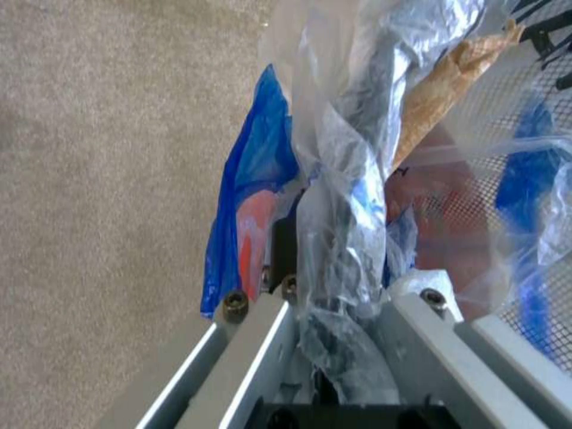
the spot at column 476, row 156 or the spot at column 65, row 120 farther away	The spot at column 65, row 120
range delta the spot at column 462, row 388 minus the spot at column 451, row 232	-189mm
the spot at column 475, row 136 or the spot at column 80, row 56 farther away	The spot at column 80, row 56
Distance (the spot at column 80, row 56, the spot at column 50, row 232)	191mm
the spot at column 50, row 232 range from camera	367mm
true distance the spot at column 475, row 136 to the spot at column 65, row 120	482mm
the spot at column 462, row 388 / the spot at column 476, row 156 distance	219mm
